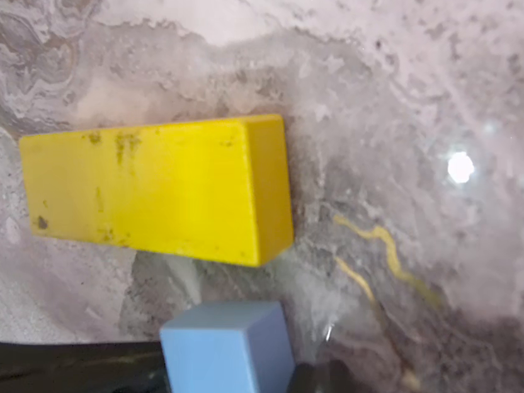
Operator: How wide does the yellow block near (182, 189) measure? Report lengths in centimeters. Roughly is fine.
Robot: about 3 cm
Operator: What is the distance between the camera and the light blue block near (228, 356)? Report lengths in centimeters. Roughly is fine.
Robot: about 9 cm
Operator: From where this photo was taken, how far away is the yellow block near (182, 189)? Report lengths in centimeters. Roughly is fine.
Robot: about 10 cm
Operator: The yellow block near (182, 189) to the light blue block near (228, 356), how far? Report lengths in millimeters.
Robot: about 36 mm
